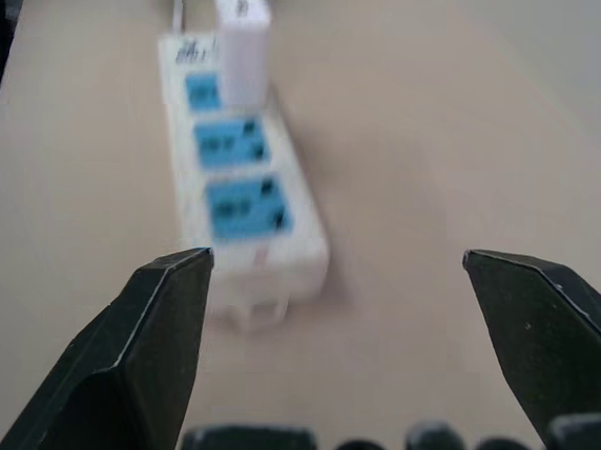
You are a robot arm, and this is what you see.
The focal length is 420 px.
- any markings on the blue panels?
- Yes, they have dark spots and slots that look like socket holes, though they're blurry.
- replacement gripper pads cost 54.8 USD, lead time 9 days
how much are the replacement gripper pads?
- 54.8 USD
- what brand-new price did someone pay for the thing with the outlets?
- can't tell from the photo
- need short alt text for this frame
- Blurry view past two dark gripper fingers of a white power strip with a white plug-in block on a tan surface.
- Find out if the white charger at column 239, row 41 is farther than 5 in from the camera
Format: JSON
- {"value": true}
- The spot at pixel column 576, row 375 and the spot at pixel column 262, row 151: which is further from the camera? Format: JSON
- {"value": "spot at pixel column 262, row 151"}
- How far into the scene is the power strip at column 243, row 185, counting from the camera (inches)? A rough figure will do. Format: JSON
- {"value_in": 8}
